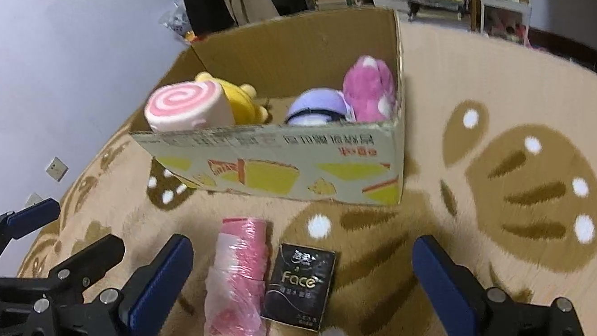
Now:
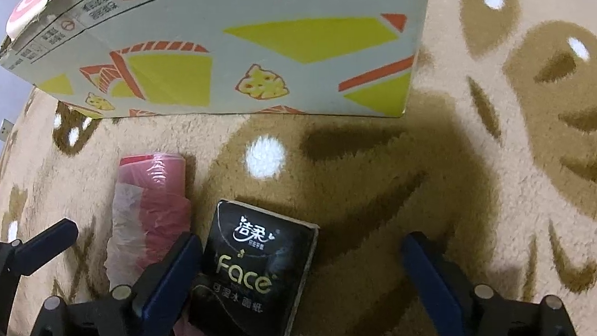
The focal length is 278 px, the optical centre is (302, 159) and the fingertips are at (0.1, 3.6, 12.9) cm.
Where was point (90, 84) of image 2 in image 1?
[208, 168]
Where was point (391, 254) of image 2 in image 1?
[386, 280]
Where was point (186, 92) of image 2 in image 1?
[275, 186]
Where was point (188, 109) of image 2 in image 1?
[271, 194]
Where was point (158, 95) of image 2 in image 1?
[255, 184]
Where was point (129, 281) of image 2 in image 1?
[224, 289]
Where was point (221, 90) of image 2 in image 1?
[299, 188]
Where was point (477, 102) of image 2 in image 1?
[444, 195]
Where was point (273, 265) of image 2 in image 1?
[316, 272]
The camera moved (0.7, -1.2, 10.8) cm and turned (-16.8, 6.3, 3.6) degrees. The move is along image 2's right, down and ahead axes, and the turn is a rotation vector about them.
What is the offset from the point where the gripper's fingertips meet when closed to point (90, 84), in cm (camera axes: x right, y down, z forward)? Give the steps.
Same point in image 1: (208, 168)
Lens distortion: too large to triangulate
Estimated depth ~ 12.1 cm
Right of the camera ~ -12.2 cm
Down from the camera ~ -4.3 cm
From the fingertips = (right, down, depth) - fingertips = (-12.2, -4.3, 12.1) - (0.1, 3.6, 12.9) = (-12.3, -7.9, -0.8) cm
Between the fingers? no
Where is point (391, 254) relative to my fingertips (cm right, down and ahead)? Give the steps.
Same point in image 1: (386, 280)
Lens distortion: too large to triangulate
Estimated depth ~ 11.0 cm
Right of the camera ~ 3.8 cm
Down from the camera ~ 4.1 cm
From the fingertips = (right, down, depth) - fingertips = (3.8, 4.1, 11.0) - (0.1, 3.6, 12.9) = (3.7, 0.5, -1.9) cm
Between the fingers? maybe
